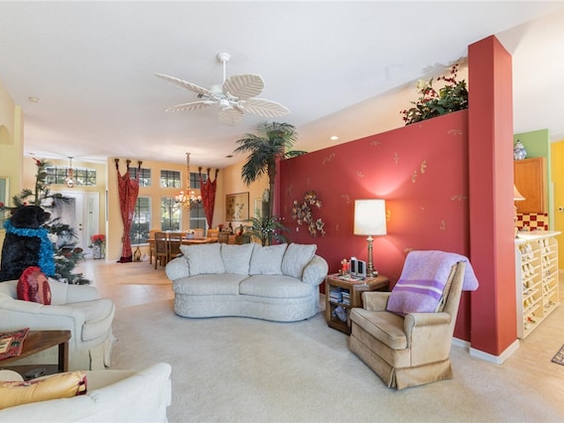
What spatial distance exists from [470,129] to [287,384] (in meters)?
2.74

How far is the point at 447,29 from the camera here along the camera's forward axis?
2.38 metres

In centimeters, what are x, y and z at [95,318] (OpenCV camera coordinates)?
(-164, 94, 259)

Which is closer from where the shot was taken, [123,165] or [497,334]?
[497,334]

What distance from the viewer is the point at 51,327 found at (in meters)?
2.19

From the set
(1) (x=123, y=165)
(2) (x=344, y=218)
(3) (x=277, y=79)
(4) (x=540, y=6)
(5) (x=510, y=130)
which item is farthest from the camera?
(1) (x=123, y=165)

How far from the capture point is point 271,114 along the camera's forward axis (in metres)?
3.08

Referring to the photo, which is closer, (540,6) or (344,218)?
(540,6)

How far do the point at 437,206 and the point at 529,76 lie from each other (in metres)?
1.97

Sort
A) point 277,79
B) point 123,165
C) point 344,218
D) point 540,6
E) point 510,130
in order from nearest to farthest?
point 540,6
point 510,130
point 277,79
point 344,218
point 123,165

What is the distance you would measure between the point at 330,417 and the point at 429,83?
3.42m

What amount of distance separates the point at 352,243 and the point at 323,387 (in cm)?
221

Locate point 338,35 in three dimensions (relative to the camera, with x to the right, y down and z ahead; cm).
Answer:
(50, -156, 249)

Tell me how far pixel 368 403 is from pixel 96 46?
374 centimetres

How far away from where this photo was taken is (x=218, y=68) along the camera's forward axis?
304 cm

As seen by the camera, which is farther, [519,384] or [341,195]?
[341,195]

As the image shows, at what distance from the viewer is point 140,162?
8451mm

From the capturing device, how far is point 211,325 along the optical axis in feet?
11.3

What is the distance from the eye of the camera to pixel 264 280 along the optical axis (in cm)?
371

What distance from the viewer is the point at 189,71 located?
3142mm

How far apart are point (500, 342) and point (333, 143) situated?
193 inches

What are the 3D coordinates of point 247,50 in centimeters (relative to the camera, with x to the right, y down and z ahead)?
(-32, -153, 272)

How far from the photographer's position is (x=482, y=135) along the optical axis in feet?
8.16
